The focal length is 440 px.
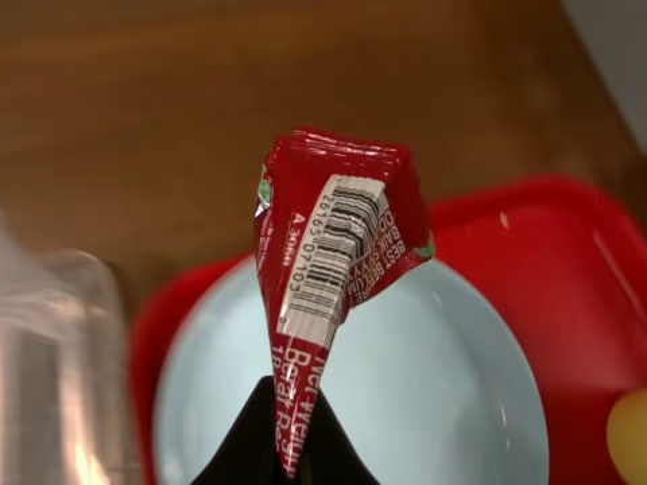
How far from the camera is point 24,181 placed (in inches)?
10.37

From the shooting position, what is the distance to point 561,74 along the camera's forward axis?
33.6 cm

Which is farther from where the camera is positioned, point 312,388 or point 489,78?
point 489,78

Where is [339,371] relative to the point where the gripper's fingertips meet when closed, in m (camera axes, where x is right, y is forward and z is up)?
(0.016, 0.141, -0.035)

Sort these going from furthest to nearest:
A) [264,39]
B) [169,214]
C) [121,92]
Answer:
1. [264,39]
2. [121,92]
3. [169,214]

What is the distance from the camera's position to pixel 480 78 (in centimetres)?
32.8

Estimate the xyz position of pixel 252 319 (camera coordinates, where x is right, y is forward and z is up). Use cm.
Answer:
(-3.9, 23.8, -4.3)

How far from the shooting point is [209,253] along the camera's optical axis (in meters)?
0.259

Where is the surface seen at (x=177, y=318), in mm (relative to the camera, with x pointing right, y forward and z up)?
(-81, 235, -42)

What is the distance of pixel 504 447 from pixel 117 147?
11.28 inches

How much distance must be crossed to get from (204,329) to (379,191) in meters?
0.167

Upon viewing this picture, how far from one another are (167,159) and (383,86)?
16.0 cm

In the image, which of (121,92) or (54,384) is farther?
(121,92)

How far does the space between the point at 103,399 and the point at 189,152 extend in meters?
0.157

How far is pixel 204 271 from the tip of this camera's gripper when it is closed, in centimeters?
15.4

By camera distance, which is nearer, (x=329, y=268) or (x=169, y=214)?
(x=329, y=268)

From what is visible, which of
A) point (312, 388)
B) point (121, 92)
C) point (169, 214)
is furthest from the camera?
point (121, 92)

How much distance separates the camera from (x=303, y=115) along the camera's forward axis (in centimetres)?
30.2

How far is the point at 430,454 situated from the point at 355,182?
0.189 metres

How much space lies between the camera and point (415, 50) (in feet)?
1.095

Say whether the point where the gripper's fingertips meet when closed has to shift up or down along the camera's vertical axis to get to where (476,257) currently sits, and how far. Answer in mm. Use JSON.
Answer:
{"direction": "up", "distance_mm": 25}

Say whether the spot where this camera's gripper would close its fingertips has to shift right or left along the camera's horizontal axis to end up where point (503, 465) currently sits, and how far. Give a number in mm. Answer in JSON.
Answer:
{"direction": "right", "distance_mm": 97}

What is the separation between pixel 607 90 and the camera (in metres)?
0.334

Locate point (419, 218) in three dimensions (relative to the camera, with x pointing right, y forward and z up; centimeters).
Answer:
(2.2, 10.3, 0.5)

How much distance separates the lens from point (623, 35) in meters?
0.317

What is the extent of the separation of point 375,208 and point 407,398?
17.7cm

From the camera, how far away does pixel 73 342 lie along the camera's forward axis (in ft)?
0.745
